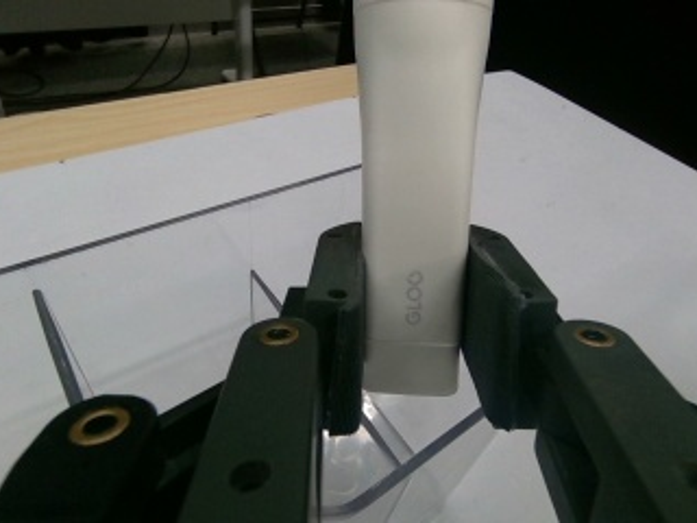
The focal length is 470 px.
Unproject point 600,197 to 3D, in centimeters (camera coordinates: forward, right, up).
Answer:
(31.0, 17.1, 4.4)

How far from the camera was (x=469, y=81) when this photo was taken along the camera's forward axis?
0.238 feet

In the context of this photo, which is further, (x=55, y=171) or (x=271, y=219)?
(x=55, y=171)

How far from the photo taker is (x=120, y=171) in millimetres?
266

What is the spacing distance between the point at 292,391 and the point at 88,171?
257mm

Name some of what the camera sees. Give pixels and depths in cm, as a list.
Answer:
- white tube (421,164): 7.6 cm

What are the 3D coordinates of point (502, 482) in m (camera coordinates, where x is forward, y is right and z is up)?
(0.166, 0.055, -0.079)

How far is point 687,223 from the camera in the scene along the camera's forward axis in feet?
0.99

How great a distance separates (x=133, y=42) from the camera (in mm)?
1818

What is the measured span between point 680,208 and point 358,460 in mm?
292

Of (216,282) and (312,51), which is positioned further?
(312,51)

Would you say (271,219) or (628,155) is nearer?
(271,219)

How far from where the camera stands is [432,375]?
8.8 centimetres

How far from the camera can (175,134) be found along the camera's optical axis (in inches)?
13.14

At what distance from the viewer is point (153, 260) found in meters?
0.10

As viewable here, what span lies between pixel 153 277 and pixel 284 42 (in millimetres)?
2122

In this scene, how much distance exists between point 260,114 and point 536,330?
0.34 m

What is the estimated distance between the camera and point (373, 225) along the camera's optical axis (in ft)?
0.26
